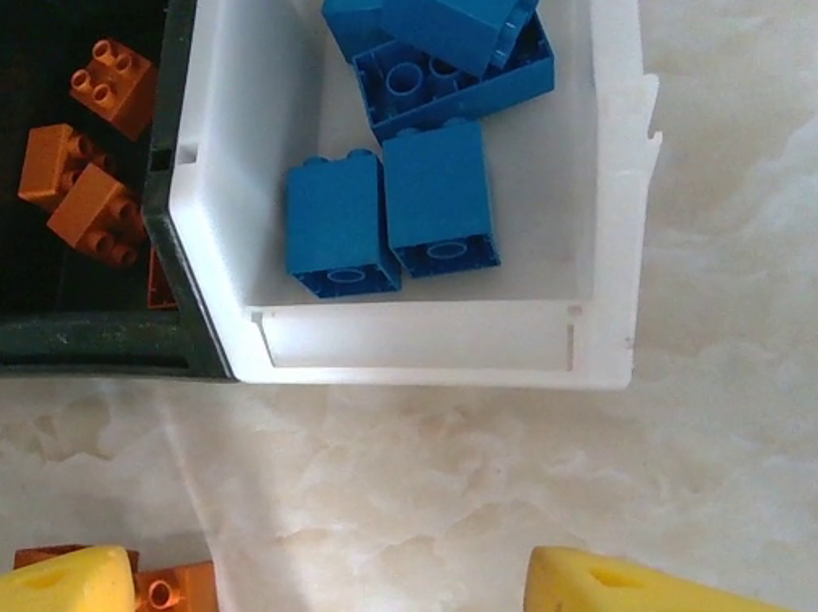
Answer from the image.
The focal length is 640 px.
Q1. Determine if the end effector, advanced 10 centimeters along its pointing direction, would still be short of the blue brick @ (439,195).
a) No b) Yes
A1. b)

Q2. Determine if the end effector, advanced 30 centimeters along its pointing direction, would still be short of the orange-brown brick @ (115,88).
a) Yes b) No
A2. b)

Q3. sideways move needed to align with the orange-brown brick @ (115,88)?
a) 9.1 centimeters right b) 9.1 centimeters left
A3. b)

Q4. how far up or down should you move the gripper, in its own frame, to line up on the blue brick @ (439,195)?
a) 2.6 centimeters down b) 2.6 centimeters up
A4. b)

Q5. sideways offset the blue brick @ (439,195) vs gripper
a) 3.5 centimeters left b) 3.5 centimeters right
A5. b)

